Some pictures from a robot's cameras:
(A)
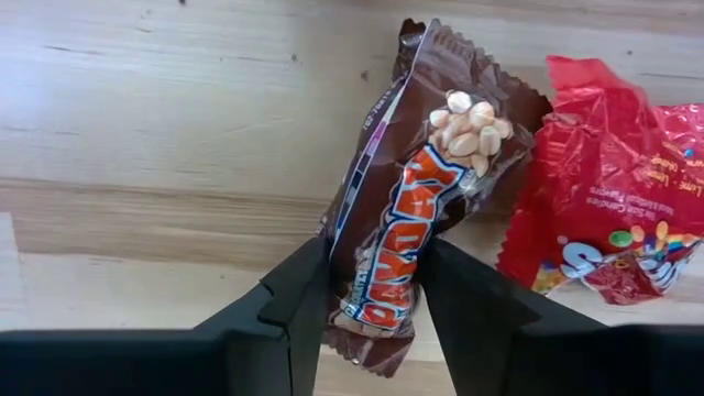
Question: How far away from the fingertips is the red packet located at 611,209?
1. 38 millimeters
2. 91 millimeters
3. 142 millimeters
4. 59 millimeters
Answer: 4. 59 millimeters

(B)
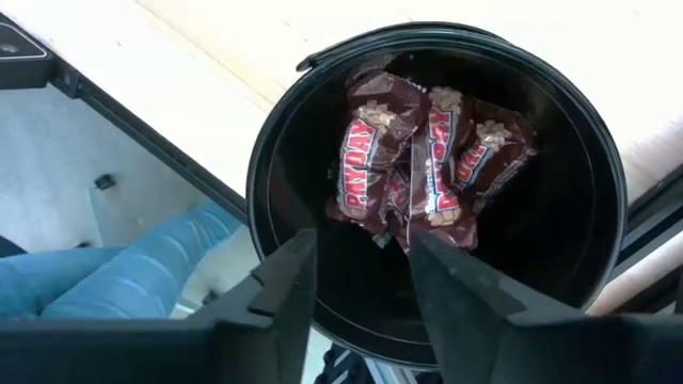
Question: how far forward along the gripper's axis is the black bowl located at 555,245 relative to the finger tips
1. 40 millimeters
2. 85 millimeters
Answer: 1. 40 millimeters

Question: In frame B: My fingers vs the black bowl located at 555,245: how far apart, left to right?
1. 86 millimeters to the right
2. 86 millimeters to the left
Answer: 1. 86 millimeters to the right

